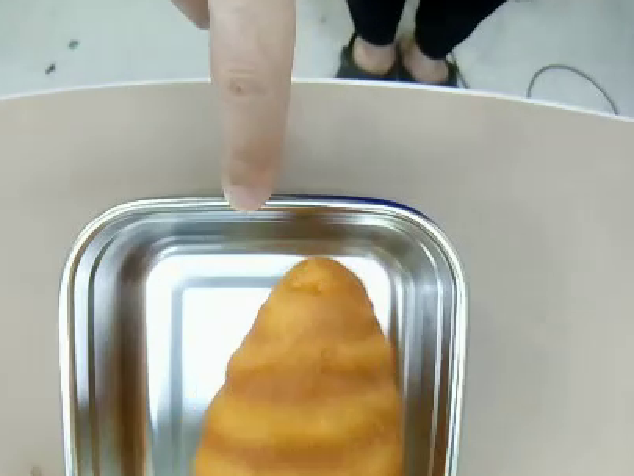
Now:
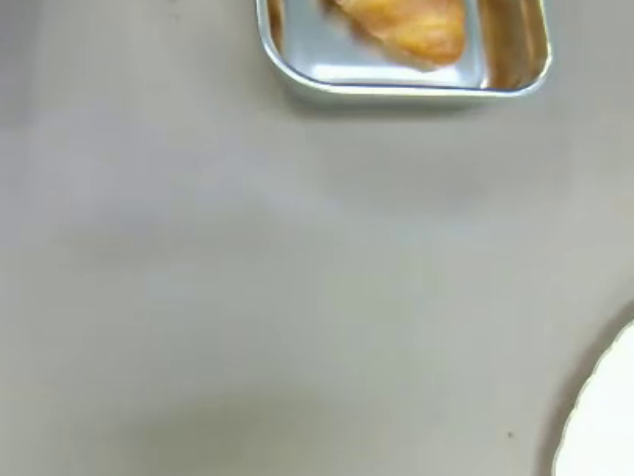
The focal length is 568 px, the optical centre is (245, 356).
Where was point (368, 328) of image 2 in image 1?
out of view
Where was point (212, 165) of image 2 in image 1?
out of view
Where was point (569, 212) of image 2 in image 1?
out of view
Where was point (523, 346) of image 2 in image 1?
out of view
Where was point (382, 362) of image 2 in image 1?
out of view
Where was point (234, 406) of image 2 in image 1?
out of view
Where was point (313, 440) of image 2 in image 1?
out of view
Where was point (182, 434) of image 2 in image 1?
out of view
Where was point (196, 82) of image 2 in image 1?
out of view
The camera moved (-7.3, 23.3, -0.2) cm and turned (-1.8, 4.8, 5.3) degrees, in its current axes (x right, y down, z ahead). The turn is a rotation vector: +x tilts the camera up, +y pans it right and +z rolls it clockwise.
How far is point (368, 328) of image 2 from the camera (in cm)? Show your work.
Same point in image 1: out of view, so can't triangulate
Estimated depth ≈ 26.9 cm
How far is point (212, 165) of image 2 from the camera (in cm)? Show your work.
Same point in image 1: out of view, so can't triangulate
Estimated depth ≈ 25.6 cm
